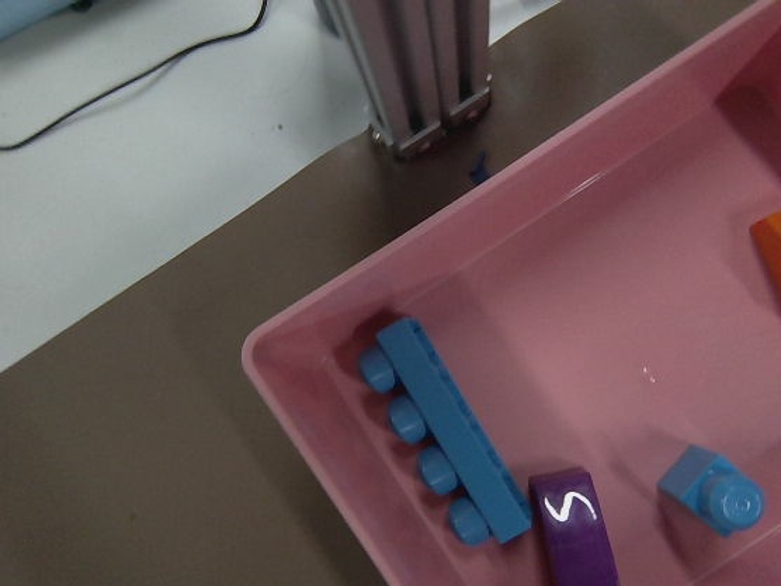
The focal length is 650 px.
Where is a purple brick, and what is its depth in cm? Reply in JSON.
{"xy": [566, 505], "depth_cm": 33.7}
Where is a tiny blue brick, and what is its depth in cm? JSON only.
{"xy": [704, 481], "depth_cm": 32.8}
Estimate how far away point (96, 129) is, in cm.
51.5
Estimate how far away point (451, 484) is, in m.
0.34
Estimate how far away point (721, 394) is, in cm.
36.1
